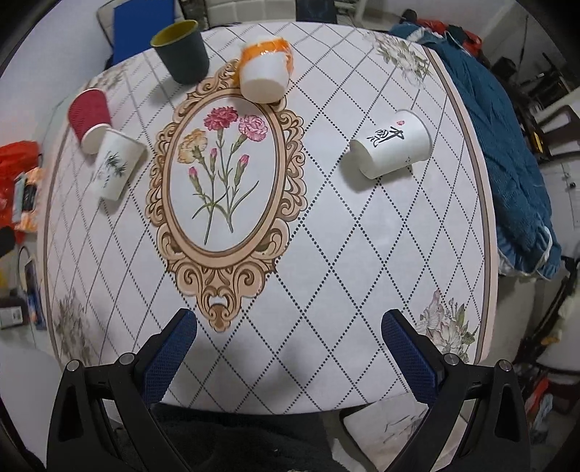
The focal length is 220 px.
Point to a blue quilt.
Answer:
(508, 145)

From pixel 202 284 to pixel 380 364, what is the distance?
255mm

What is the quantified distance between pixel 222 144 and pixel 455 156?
36.8cm

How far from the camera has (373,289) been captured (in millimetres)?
261

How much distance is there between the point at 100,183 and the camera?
0.21 metres

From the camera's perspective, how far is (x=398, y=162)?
0.23m

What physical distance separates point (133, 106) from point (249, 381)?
1.579 ft

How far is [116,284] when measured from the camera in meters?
0.26

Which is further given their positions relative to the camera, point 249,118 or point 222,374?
point 249,118

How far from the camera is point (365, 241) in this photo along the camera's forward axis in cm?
26.4

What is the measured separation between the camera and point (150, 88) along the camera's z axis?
27.3 cm

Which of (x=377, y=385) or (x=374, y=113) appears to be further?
(x=374, y=113)

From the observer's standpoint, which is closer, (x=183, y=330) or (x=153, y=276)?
(x=183, y=330)

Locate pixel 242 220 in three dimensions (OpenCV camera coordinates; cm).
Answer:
(-5.4, -3.1, 26.3)

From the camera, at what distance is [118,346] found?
24.8 cm

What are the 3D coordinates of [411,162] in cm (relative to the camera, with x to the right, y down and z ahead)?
(15.1, -10.3, 23.0)

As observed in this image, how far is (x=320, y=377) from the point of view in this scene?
0.25 meters

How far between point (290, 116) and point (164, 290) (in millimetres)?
288
